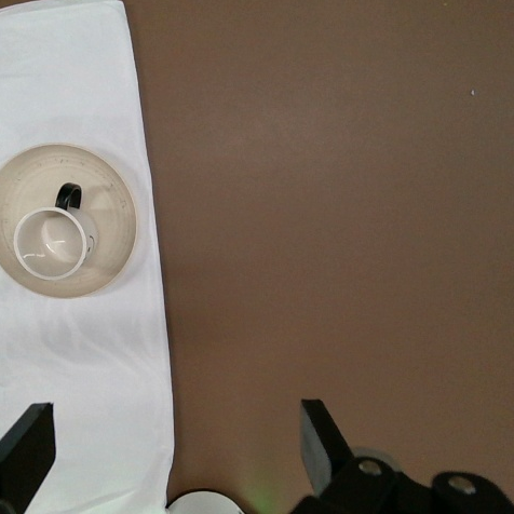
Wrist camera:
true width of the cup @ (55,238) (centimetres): 11.5
